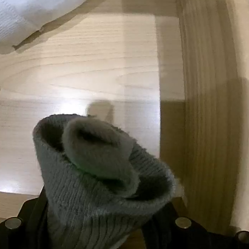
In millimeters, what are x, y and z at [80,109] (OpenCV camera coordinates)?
(-33, -12, 166)

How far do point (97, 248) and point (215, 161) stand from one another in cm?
8.5

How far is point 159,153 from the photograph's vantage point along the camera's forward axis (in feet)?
0.558

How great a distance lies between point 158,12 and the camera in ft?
0.561

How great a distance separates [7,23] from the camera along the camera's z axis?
129 millimetres

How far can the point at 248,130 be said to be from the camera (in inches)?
3.49

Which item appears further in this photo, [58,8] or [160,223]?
[58,8]

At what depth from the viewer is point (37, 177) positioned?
0.163m

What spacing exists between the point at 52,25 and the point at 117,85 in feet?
0.249

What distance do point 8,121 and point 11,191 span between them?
6.0 cm

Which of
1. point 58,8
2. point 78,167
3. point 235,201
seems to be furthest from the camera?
point 58,8

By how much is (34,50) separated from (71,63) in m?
0.034

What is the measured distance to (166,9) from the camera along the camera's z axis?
172mm

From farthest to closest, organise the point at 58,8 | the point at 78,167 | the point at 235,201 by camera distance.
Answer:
the point at 58,8
the point at 235,201
the point at 78,167

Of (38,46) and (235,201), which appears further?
(38,46)

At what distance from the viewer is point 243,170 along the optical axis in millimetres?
94

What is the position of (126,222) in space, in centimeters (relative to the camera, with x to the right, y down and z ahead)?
(0.2, 3.5, 7.4)

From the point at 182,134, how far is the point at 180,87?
3.7cm

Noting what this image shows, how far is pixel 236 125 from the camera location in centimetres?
9.9

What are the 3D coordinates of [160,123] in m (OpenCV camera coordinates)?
(0.028, -0.001, 0.170)

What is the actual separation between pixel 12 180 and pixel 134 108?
0.380 feet

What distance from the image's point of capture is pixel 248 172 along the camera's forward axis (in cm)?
9.1

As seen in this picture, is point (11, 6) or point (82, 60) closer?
point (11, 6)
